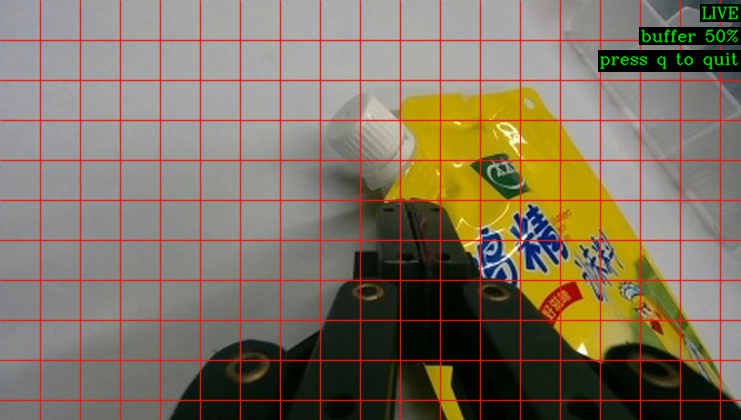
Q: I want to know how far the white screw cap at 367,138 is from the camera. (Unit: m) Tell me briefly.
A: Somewhere near 0.095 m.
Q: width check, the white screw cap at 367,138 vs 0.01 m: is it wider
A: yes
